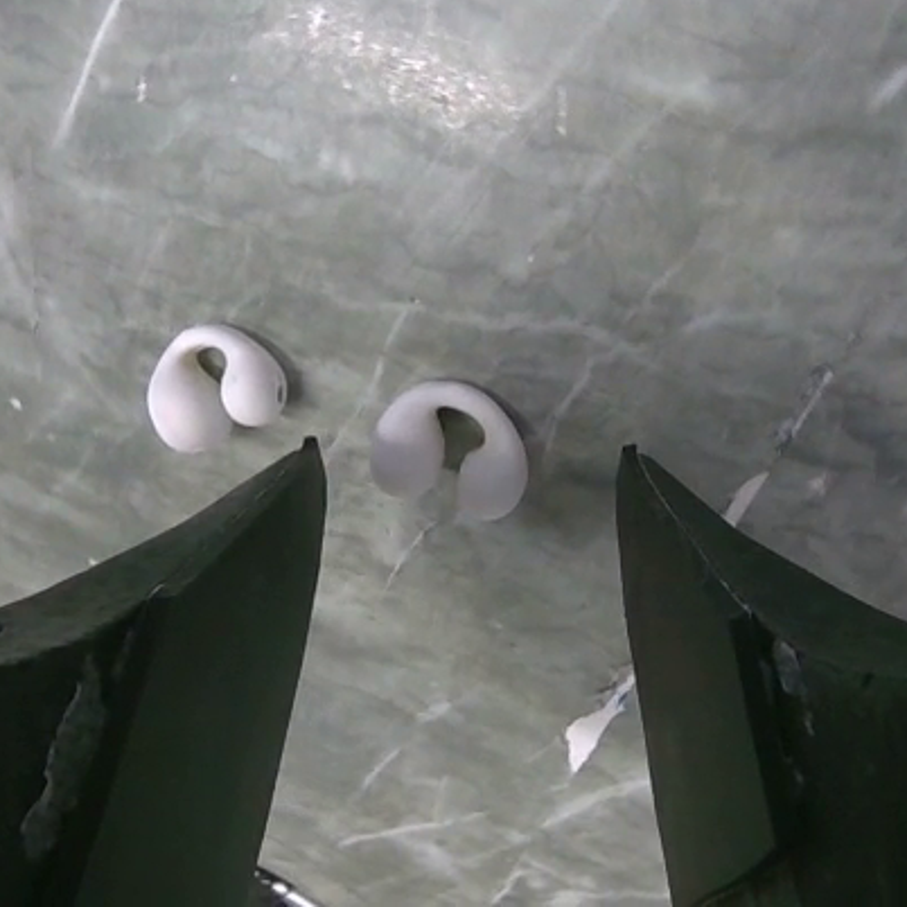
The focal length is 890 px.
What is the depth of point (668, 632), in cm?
10.0
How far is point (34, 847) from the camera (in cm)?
6.3
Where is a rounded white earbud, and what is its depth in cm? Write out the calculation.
Pixel: (409, 432)
Endpoints: (377, 424), (527, 467)
Size in the image = √((527 - 377)² + (467 - 424)²) = 156 px
Actual size ≈ 2.7 cm
Distance = focal length · actual size / size in the image = 890 · 2.7 / 156 = 15.4 cm
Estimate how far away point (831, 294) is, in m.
0.128
